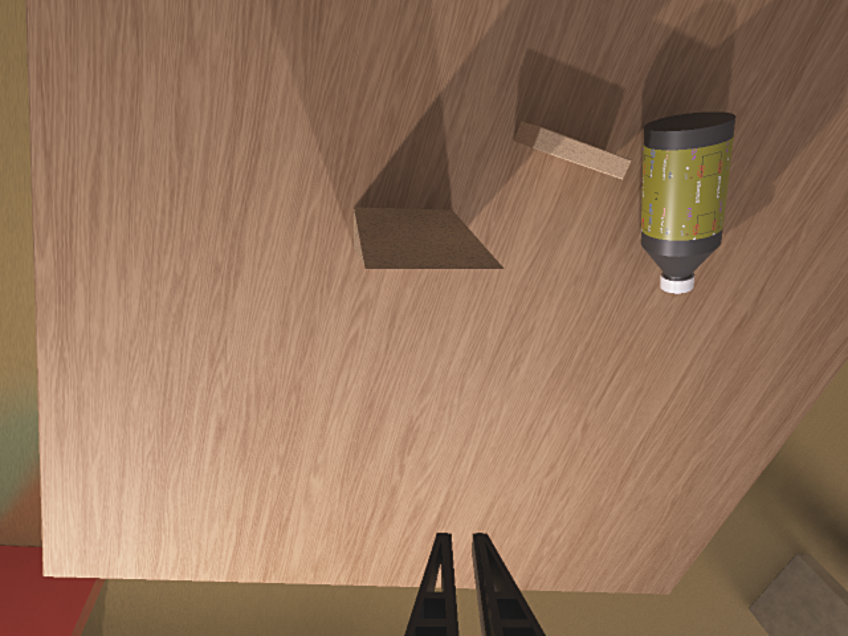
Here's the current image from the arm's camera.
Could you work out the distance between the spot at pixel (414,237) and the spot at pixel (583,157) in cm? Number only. 16.2
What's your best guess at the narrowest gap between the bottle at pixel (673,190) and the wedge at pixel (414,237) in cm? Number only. 17.3
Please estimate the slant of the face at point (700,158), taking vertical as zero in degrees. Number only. 72
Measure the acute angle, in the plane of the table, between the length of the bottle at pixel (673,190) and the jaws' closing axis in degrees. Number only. 78
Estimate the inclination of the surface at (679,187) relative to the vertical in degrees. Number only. 48
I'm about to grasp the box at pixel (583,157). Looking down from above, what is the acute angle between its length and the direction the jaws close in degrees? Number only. 18
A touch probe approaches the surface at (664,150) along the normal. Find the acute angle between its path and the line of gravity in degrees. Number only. 64
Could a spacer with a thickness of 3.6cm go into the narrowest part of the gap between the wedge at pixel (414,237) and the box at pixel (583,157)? yes
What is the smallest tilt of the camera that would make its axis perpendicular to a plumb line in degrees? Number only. 61
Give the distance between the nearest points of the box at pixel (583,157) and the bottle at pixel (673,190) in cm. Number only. 2.3
